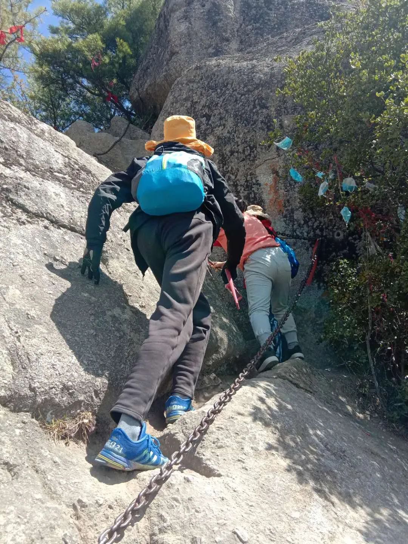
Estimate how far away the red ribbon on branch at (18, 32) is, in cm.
899.2
